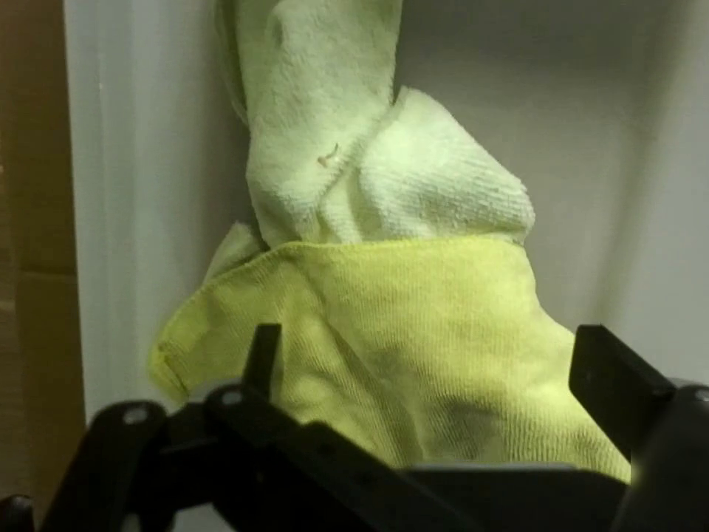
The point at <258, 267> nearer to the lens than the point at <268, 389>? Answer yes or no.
No.
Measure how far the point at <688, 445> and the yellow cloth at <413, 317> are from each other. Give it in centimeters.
~13.4 centimeters.
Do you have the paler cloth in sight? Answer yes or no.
Yes.
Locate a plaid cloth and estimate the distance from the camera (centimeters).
Plaid cloth not found.
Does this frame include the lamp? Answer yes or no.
No.
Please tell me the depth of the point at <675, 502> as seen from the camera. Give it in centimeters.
~8.0 centimeters.
